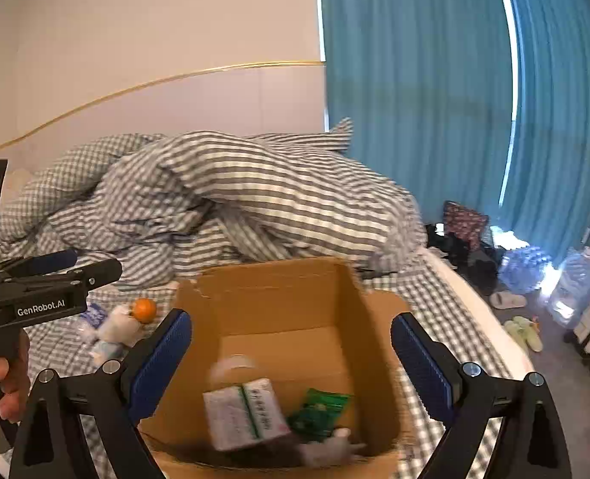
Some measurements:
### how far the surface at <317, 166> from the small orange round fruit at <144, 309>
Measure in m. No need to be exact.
0.45

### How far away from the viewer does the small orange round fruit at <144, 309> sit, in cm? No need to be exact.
47

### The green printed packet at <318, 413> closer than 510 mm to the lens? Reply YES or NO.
YES

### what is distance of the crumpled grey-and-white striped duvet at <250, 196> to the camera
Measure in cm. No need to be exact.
39

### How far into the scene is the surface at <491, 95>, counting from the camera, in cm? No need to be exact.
130

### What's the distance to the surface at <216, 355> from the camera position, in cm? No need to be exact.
40

